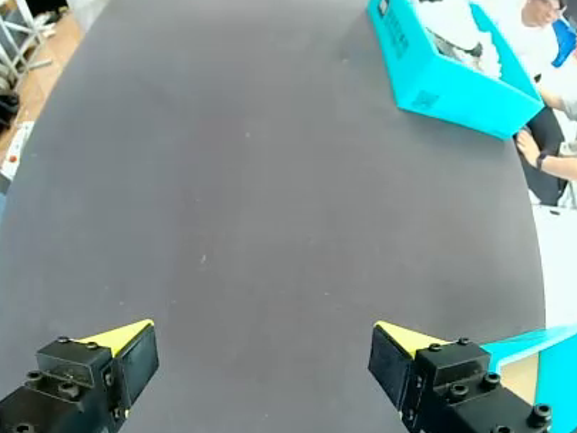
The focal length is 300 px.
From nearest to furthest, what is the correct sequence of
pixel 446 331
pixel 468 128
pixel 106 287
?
pixel 106 287 → pixel 446 331 → pixel 468 128

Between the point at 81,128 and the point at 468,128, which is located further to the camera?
the point at 468,128

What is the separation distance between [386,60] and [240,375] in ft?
1.964

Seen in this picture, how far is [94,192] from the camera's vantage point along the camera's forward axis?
0.351 meters

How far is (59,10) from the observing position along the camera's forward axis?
1459mm

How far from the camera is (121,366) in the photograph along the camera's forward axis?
0.075 meters

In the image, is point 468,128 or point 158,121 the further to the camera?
point 468,128

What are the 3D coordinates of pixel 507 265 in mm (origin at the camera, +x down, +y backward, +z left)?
(86, -426, -394)

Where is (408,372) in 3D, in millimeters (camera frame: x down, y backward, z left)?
(49, -81, -39)

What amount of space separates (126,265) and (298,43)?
48.9 cm

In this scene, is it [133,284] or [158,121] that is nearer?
[133,284]

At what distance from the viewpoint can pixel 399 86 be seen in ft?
1.579

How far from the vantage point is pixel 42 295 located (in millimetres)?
289

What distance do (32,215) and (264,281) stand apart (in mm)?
355

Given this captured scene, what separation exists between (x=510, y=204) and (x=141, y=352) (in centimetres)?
62.9

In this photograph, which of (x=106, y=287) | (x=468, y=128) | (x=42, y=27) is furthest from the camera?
(x=42, y=27)

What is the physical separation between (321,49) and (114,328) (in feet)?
1.892

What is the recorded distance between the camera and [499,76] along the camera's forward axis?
1.690ft

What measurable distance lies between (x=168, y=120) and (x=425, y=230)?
0.416 meters

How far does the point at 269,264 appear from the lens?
0.362m

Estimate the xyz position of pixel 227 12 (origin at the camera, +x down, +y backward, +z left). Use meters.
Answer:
(-0.436, -0.521, 0.121)

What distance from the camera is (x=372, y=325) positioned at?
1.167 ft

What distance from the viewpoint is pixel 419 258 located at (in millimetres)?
399
